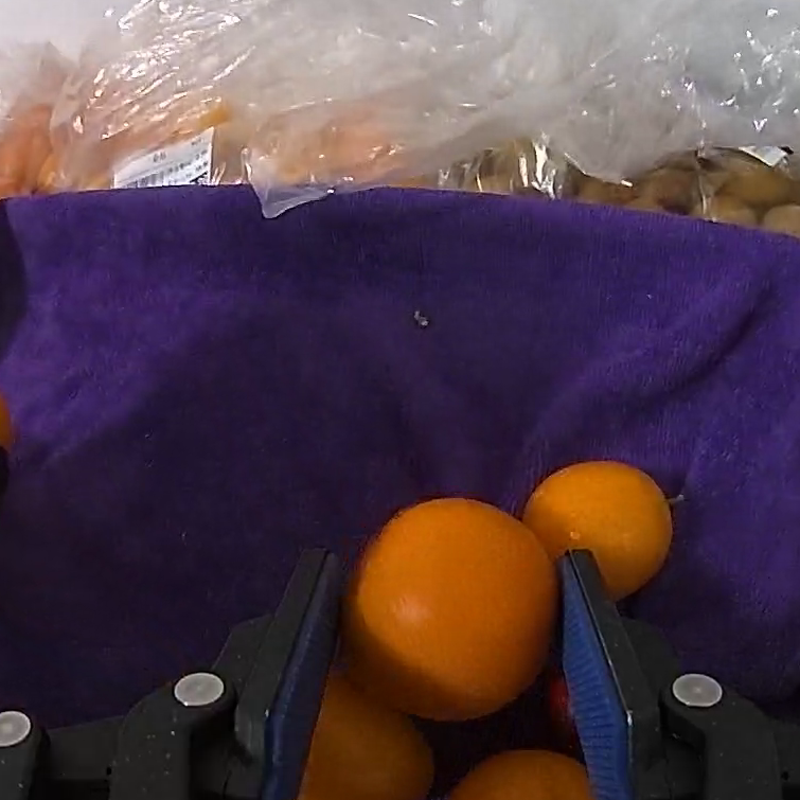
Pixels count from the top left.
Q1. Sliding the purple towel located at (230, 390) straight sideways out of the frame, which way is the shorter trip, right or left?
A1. left

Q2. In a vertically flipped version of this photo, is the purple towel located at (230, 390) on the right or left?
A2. left

